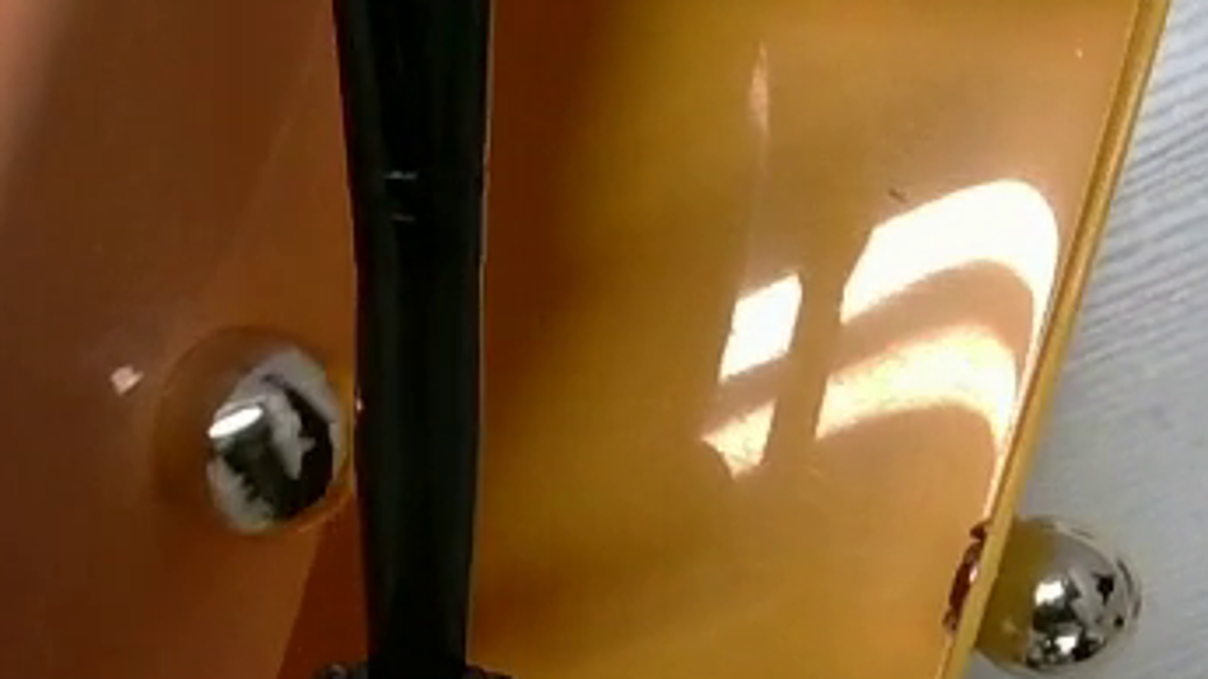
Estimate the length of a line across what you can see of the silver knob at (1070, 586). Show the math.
Actual size ≈ 2.0 cm
Endpoints: (1041, 674), (1087, 535)
Size in pixels = √((1087 − 1041)² + (674 − 535)²) = 146 px
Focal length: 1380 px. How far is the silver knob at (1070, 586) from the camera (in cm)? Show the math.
Distance = focal length × actual size / size in pixels = 1380 × 2.0 / 146 = 18.9 cm
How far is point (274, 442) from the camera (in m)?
0.143
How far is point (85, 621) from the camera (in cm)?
14.4
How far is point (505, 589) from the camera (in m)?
0.254
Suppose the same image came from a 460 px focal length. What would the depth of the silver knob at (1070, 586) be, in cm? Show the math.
Distance = focal length × actual size / size in pixels = 460 × 2.0 / 146 = 6.3 cm
